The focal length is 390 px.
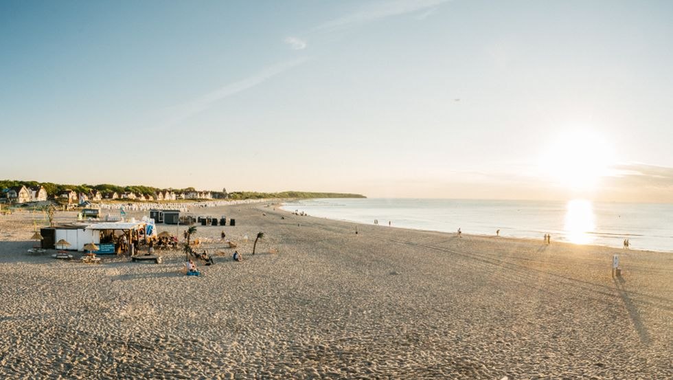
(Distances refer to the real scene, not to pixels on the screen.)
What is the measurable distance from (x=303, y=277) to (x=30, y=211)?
6372cm

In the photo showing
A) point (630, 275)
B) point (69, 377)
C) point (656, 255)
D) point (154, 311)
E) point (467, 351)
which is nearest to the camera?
point (69, 377)

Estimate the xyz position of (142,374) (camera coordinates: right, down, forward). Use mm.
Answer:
(-4098, 3902, 8250)

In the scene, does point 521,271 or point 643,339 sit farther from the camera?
point 521,271

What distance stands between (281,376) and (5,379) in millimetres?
5539

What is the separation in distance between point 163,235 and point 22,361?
17.0 meters

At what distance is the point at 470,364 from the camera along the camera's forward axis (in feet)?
29.8

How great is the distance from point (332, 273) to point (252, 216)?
156 feet

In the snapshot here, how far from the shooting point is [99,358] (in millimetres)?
8961

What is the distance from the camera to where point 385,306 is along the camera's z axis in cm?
1361

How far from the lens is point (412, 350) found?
9805 mm

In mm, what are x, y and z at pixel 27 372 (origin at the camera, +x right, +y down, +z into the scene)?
(-6501, 3833, 8227)

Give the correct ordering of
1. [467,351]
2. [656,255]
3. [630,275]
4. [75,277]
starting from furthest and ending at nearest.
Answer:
[656,255]
[630,275]
[75,277]
[467,351]

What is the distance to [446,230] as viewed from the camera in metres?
51.2

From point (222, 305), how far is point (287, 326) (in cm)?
311

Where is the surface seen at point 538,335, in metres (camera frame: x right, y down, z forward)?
(5.71, 4.11, 11.02)

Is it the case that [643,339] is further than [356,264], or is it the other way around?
[356,264]

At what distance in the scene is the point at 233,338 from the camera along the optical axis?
1038 cm

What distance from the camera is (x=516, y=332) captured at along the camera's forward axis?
11.3m

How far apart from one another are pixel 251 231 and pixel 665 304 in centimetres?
3266

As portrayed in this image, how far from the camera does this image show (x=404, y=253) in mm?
26766

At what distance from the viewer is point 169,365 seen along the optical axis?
28.6 feet

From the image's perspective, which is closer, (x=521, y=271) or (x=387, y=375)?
(x=387, y=375)
